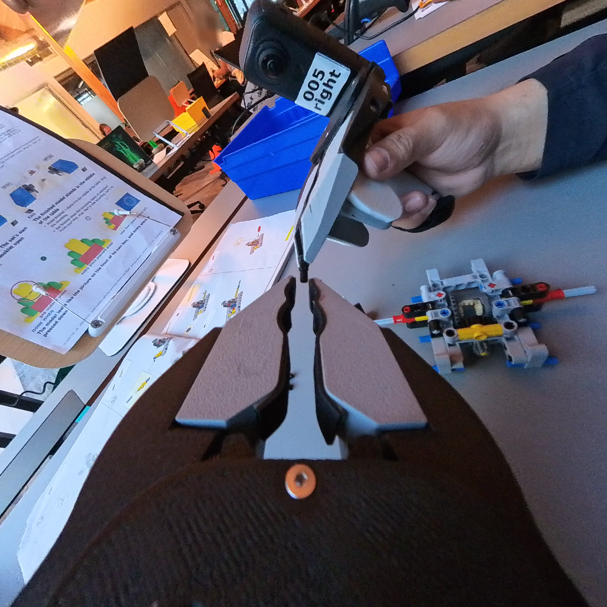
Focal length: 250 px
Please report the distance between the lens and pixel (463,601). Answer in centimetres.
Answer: ~3.7 centimetres
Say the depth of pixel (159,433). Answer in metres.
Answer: ~0.061 metres
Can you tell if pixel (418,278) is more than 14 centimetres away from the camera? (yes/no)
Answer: yes
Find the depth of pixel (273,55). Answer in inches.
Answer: ~7.1 inches
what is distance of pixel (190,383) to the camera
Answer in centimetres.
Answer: ~7.4 centimetres
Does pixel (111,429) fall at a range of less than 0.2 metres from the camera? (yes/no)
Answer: no
